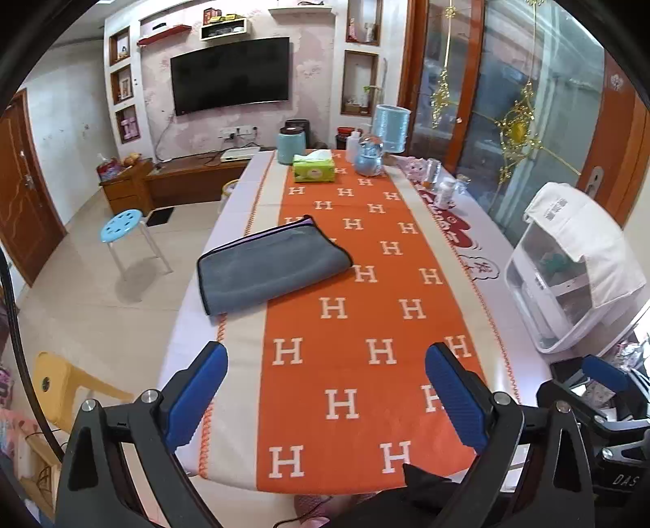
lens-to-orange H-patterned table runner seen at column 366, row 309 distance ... 18 inches
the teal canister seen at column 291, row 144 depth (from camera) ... 33 inches
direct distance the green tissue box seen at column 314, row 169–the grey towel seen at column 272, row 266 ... 17 inches
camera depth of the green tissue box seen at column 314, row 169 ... 30 inches
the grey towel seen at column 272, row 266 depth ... 20 inches
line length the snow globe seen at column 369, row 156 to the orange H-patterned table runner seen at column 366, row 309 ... 24 inches
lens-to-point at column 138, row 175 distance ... 68 inches
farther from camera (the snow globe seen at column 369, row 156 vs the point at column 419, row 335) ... the snow globe seen at column 369, row 156
